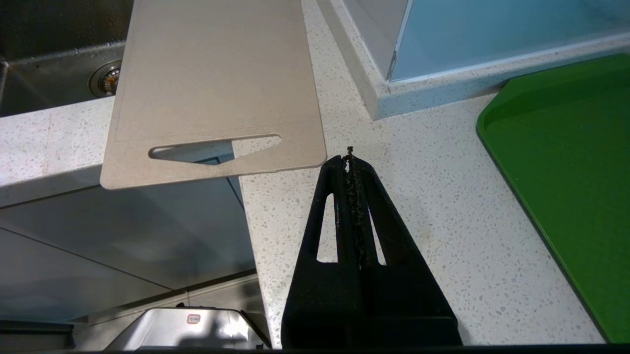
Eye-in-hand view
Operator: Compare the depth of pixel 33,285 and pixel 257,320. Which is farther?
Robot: pixel 257,320
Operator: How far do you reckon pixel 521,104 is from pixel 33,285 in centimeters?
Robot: 94.3
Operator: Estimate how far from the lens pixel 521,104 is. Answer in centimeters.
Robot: 39.2
